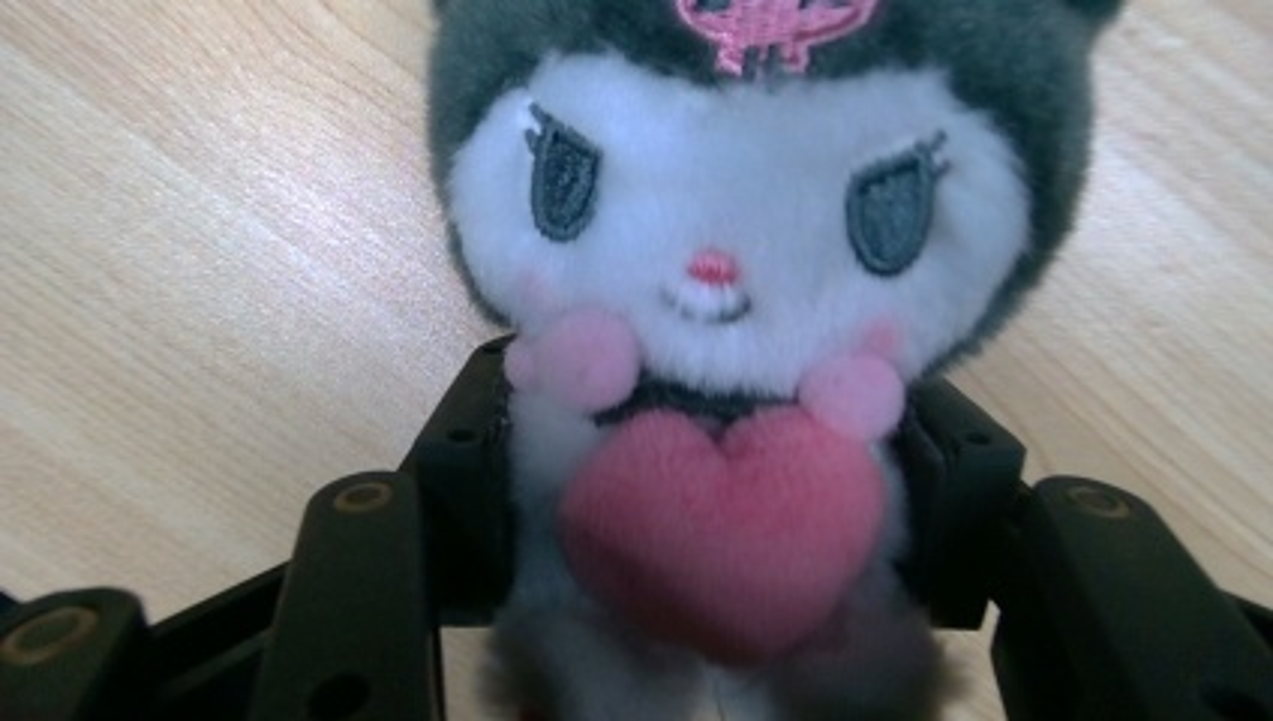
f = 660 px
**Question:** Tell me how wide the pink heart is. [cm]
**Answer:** 3.1 centimeters.

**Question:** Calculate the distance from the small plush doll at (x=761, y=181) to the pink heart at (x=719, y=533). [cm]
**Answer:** 3.6 centimeters.

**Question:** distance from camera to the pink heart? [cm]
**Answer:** 6.8 centimeters.

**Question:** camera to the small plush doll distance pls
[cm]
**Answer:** 6.5 centimeters.

